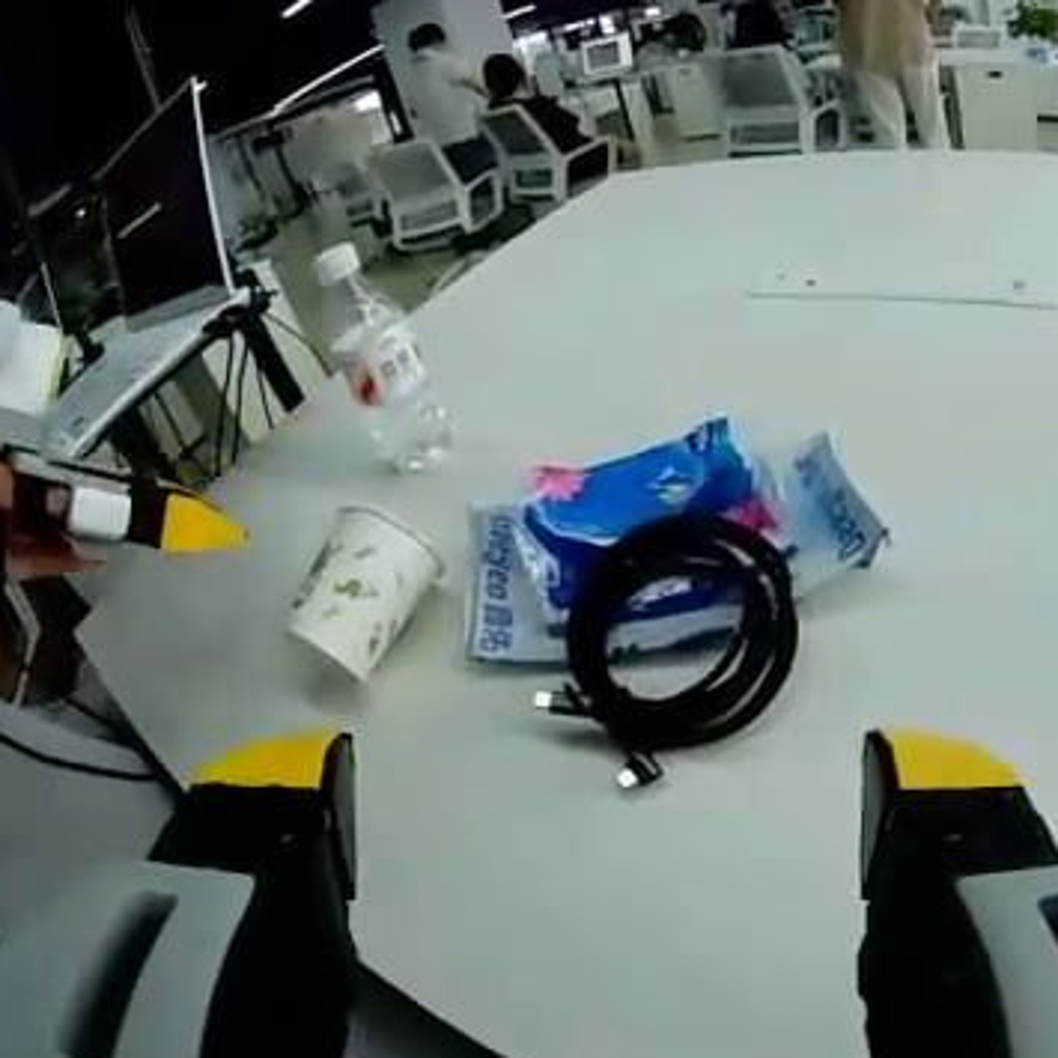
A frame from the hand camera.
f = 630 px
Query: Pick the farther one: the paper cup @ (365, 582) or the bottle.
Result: bottle
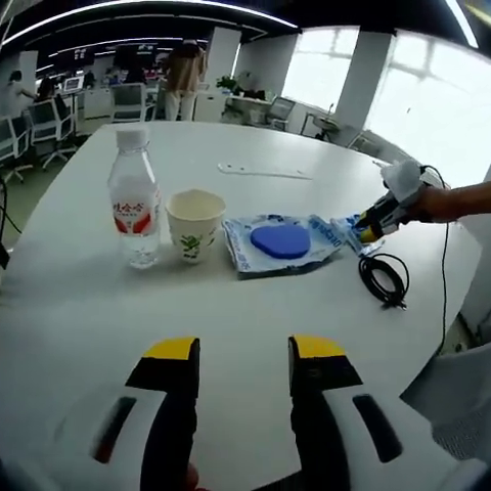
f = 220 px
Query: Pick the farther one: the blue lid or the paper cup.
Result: blue lid
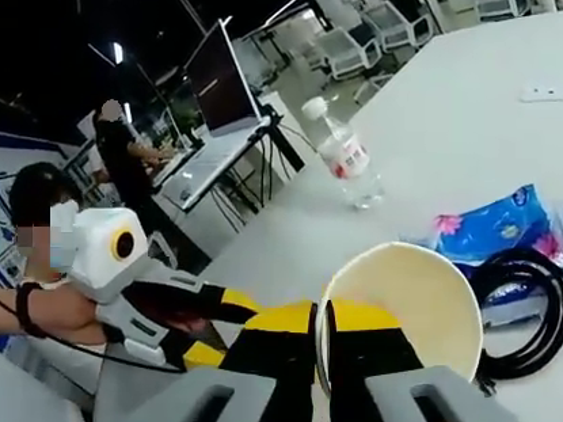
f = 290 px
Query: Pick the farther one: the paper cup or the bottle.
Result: bottle
